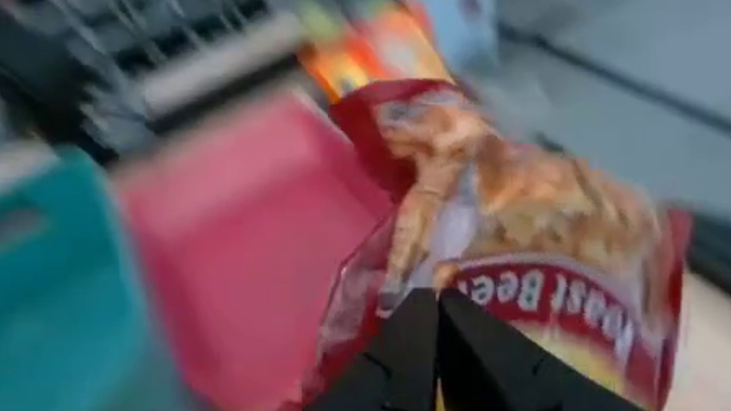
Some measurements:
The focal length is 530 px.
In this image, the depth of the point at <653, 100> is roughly 1.801m.
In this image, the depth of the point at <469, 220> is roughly 0.127m.
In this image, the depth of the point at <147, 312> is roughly 0.306m.
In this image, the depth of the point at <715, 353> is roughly 0.310m.
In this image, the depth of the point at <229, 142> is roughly 0.513m.
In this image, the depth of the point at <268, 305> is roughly 0.434m.
